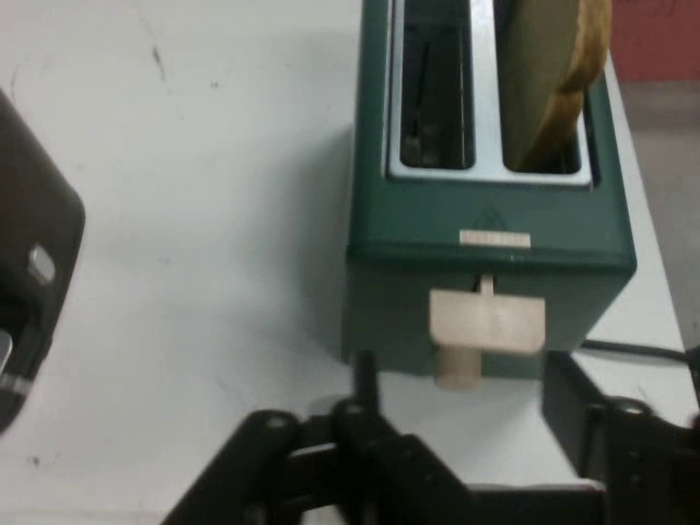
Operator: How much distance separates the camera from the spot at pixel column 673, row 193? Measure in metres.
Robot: About 1.226 m.
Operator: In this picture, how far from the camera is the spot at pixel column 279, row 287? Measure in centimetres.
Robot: 45.6 cm or so.
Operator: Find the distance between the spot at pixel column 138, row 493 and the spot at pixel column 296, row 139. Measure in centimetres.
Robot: Around 27.8 cm, point to point.
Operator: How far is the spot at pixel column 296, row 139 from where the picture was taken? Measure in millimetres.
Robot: Looks like 519 mm.
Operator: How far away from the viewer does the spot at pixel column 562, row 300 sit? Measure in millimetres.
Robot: 313 mm from the camera.
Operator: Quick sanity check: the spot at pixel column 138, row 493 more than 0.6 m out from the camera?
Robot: nope
